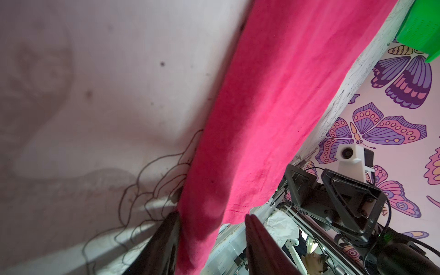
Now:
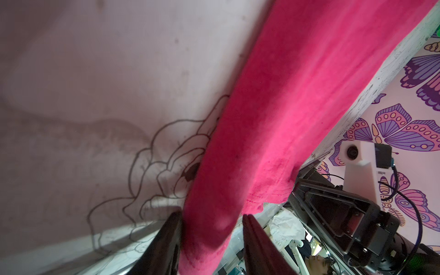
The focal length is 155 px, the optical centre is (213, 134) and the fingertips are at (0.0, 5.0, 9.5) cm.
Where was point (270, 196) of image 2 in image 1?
[256, 203]
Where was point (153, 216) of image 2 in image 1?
[144, 238]
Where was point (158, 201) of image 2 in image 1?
[147, 225]
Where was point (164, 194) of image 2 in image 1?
[152, 218]
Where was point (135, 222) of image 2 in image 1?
[126, 247]
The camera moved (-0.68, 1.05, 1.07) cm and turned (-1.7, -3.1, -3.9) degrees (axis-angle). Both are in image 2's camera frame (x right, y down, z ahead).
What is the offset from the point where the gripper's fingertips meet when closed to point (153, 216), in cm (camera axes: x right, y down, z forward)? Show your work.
Match in image 1: (144, 238)
Lens distortion: small, but non-square pixels can throw off triangulation
Depth ≈ 8.4 cm
Right of the camera ≈ -3.3 cm
Down from the camera ≈ 4.2 cm
Offset = (right, down, depth) - fingertips = (-3.3, 4.2, 8.4) - (0.0, 5.0, 9.5) = (-3.3, -0.8, -1.1) cm
Between the fingers? maybe
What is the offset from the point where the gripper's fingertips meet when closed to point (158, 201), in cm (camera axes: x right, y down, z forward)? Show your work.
Match in image 1: (147, 225)
Lens distortion: small, but non-square pixels can throw off triangulation
Depth ≈ 7.8 cm
Right of the camera ≈ -2.8 cm
Down from the camera ≈ 3.1 cm
Offset = (right, down, depth) - fingertips = (-2.8, 3.1, 7.8) - (0.0, 5.0, 9.5) = (-2.8, -1.9, -1.7) cm
Between the fingers? no
